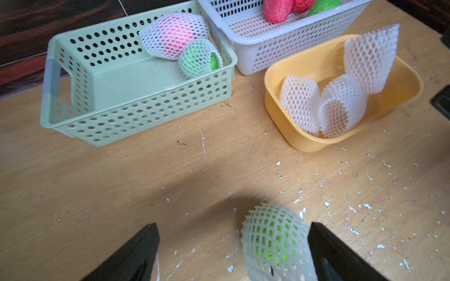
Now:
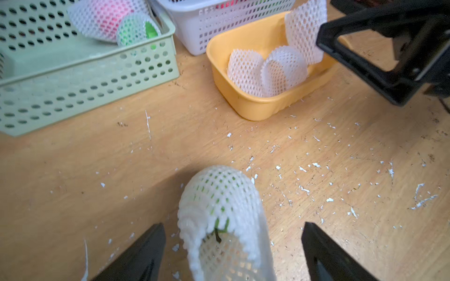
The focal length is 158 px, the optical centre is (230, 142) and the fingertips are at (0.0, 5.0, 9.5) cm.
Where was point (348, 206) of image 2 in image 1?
[400, 256]
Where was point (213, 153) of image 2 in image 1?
[263, 181]
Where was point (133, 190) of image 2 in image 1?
[193, 208]
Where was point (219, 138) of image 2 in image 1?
[269, 166]
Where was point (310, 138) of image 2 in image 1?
[362, 175]
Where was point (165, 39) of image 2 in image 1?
[227, 69]
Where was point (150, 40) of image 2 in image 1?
[215, 71]
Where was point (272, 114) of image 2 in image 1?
[323, 147]
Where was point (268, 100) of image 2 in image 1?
[326, 141]
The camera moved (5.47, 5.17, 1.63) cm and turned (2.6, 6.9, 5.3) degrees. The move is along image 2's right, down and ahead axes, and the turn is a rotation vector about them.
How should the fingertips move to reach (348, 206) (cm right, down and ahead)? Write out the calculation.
Same point in image 1: (400, 256)
Lens distortion: small, but non-square pixels can throw off triangulation
Estimated depth ~ 21.9 cm
Right of the camera ~ 16.3 cm
Down from the camera ~ 8.4 cm
From the fingertips = (right, down, depth) - fingertips = (16.3, 8.4, 21.9) - (0.0, 5.0, 9.5) = (16.3, 3.4, 12.4) cm
If I closed now, would that point be between the fingertips? no
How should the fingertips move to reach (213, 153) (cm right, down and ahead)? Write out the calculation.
Same point in image 1: (263, 181)
Lens distortion: small
Without the rotation = (263, 181) rotated by (-2.6, -6.9, -5.3) degrees = (248, 186)
Shift in x = 248 - 213 = 35 px
Pixels from centre = 248 - 230 = 18 px
Depth = (focal length * move right - pixels from centre * move ahead) / shift = (158 * 5.47 - 18 * 1.63) / 35 = (864.26 - 29.34) / 35 = 834.92 / 35 = 23.9 cm
Right of the camera = (x - centre x) * depth / focal length = (213 - 230) * 23.9 / 158 = -2.6 cm
Down from the camera = (y - centre y) * depth / focal length = (153 - 142) * 23.9 / 158 = 1.7 cm
From the fingertips = (right, down, depth) - fingertips = (-2.6, 1.7, 23.9) - (0.0, 5.0, 9.5) = (-2.6, -3.3, 14.4) cm
If I closed now, would that point be between the fingertips? no
